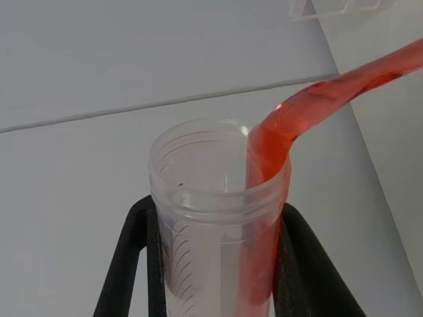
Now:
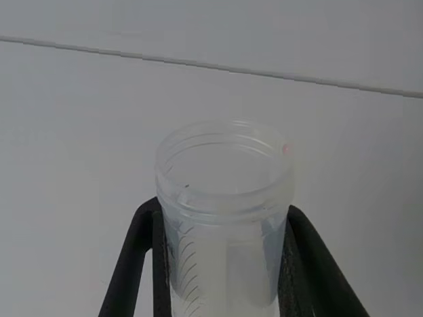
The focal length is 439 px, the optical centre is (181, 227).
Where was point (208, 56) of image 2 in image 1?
[107, 103]
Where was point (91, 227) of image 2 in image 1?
[41, 291]
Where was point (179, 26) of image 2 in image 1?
[73, 84]
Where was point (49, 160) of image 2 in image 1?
out of view
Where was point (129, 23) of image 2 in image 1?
[27, 95]
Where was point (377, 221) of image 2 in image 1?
[305, 204]
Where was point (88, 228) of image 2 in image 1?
[38, 293]
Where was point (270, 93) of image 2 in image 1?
[173, 119]
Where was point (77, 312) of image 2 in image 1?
out of view
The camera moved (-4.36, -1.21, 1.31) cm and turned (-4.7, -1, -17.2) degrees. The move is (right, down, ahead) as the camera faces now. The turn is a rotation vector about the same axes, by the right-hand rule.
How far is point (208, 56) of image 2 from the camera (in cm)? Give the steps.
Same point in image 1: (107, 103)
Lens distortion: small
Corrected for the turn = (107, 103) rotated by (4.7, 1, 17.2) degrees = (159, 48)
Disparity in x = 159 - 208 = -49 px
Pixels from centre = 159 - 181 = -22 px
Depth = (focal length × move right - pixels from centre × move ahead) / disparity = (439 × (-4.36) - (-22) × 1.31) / (-49) = (-1914.04 - (-28.82)) / (-49) = -1885.22 / (-49) = 38.5 cm
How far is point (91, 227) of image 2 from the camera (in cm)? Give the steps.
Same point in image 1: (41, 291)
Lens distortion: small
Corrected for the turn = (41, 291) rotated by (4.7, 1, 17.2) degrees = (43, 212)
Disparity in x = 43 - 91 = -48 px
Pixels from centre = 43 - 181 = -138 px
Depth = (focal length × move right - pixels from centre × move ahead) / disparity = (439 × (-4.36) - (-138) × 1.31) / (-48) = (-1914.04 - (-180.78)) / (-48) = -1733.26 / (-48) = 36.1 cm
